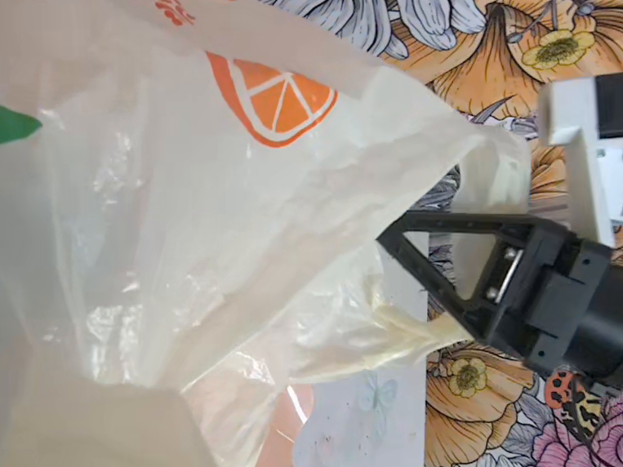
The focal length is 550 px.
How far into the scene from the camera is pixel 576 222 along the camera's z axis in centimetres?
31.5

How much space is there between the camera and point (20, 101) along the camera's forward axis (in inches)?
4.90

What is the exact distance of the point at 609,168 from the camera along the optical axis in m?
0.30

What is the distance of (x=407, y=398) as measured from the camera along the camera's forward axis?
81.5cm

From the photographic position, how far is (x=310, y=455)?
58.6 cm

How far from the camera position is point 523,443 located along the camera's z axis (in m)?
0.86

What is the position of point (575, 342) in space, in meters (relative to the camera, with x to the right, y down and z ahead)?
(0.130, 0.052, 0.305)

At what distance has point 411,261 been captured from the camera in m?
0.32

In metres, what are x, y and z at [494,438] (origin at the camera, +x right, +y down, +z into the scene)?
(0.265, 0.288, 0.880)

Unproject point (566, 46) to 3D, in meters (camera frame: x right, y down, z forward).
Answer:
(0.263, -0.186, 0.640)

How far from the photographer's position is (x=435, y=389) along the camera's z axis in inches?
37.44

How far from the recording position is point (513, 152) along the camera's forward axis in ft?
1.03
